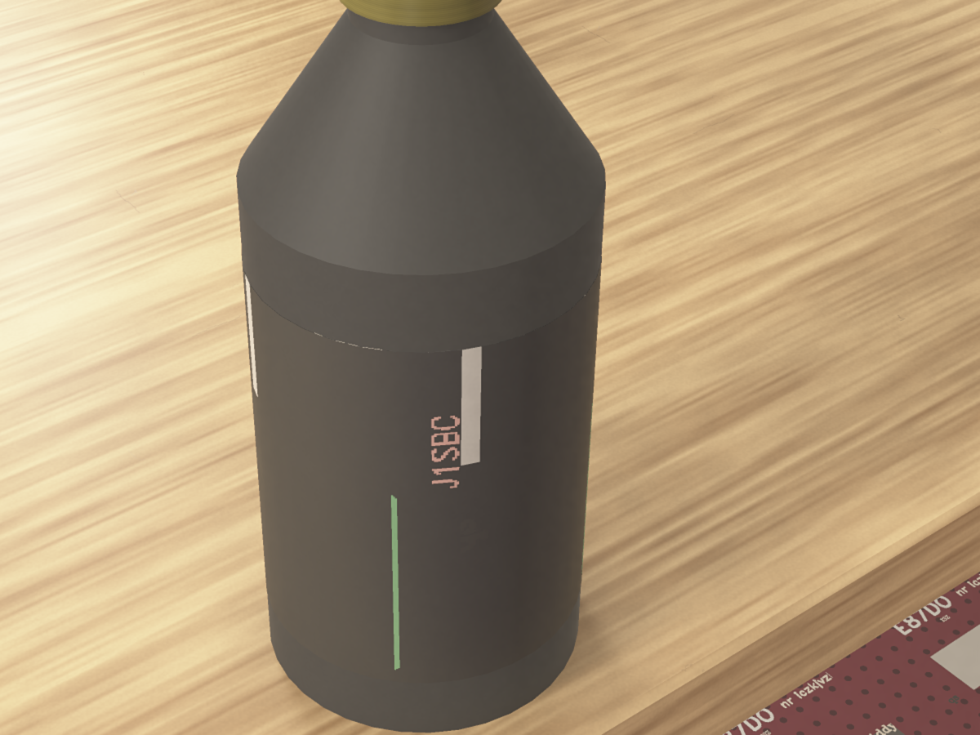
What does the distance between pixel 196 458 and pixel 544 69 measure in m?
0.23

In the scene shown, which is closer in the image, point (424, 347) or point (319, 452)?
point (424, 347)

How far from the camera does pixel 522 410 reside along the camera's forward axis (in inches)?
13.72

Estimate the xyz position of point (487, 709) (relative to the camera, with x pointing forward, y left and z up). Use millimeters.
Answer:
(393, 0, -72)

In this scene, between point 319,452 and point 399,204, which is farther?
point 319,452

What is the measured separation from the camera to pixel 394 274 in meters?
0.32

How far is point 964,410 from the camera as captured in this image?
0.48 metres

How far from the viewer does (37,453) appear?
0.46m

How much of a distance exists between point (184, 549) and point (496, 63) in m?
0.16

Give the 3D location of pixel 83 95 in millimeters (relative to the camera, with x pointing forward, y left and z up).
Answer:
(612, 133, 89)

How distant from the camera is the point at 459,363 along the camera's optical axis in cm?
33.6

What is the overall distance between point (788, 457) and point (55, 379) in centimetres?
19.1

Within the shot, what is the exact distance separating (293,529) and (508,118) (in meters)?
0.10

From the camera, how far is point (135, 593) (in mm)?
425

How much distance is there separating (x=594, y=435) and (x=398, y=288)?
15.7 centimetres

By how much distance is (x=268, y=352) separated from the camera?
35.1cm

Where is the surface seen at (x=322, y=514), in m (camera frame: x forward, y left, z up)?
(0.363, 0.033, -0.029)

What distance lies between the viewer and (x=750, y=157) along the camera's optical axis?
587 millimetres

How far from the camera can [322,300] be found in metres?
0.33

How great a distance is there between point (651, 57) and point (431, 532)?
32.1 cm
